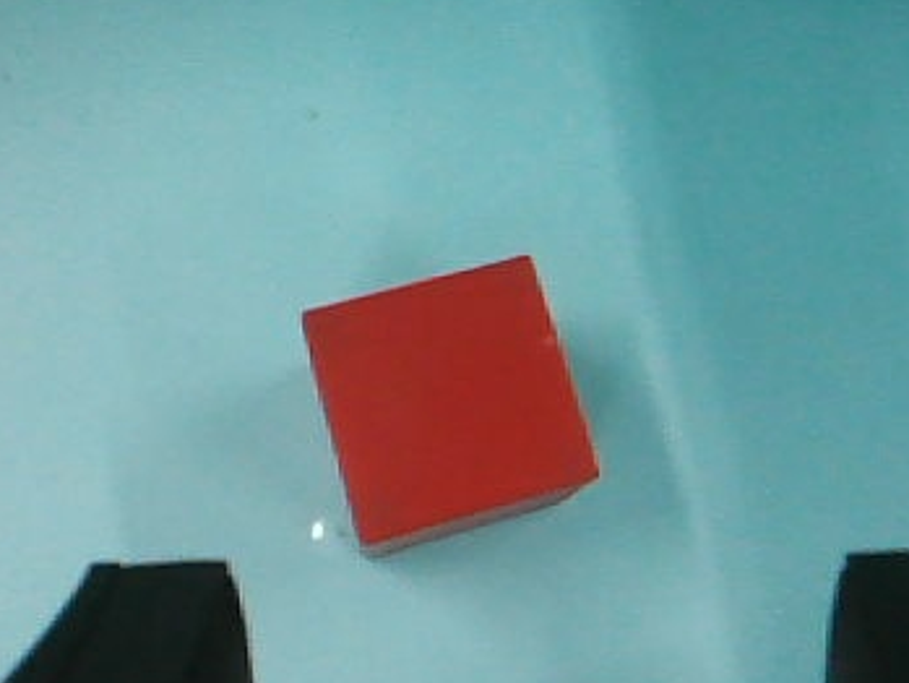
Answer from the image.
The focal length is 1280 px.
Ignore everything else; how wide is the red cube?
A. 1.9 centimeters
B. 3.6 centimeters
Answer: B
